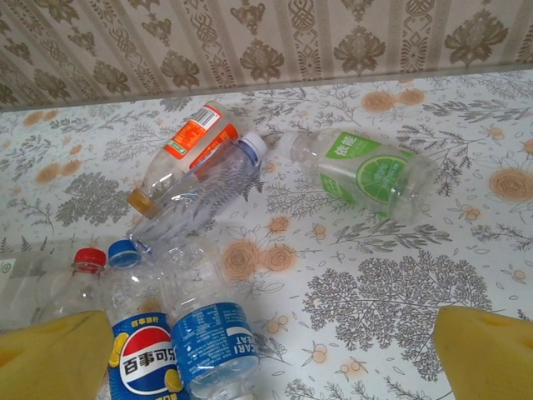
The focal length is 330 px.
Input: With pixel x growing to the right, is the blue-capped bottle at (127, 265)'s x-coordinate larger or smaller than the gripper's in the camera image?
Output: Smaller
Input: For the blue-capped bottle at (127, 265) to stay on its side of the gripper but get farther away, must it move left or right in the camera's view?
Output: Left
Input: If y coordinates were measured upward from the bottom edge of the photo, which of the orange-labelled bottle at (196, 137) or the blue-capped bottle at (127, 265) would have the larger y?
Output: The orange-labelled bottle
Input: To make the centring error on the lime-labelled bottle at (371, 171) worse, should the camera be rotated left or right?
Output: Left
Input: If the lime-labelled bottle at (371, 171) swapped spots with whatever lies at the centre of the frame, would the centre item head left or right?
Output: Right
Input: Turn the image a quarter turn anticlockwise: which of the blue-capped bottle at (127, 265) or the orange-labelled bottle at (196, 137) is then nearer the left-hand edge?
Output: The orange-labelled bottle
